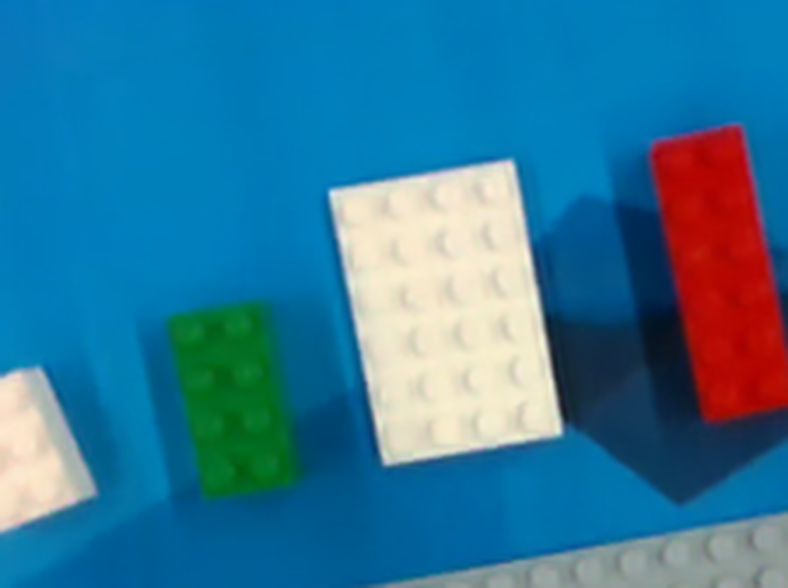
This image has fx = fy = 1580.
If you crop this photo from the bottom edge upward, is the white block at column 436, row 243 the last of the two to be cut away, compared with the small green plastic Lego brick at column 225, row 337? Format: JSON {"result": "yes"}
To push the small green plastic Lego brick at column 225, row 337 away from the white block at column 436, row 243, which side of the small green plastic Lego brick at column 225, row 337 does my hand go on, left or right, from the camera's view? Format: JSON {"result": "right"}
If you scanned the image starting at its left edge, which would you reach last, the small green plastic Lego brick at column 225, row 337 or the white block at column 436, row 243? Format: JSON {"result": "the white block"}
